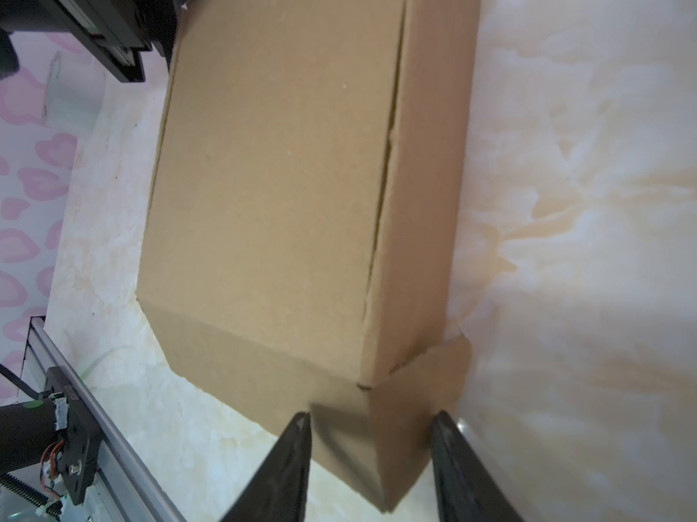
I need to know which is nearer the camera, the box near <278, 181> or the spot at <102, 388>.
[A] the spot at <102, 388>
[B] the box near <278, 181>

[B] the box near <278, 181>

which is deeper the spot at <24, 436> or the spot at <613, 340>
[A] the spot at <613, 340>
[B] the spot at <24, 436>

[B] the spot at <24, 436>

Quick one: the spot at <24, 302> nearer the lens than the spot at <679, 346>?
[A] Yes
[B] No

[B] No

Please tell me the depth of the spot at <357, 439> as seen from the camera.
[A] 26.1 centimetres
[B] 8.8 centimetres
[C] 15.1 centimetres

[B] 8.8 centimetres

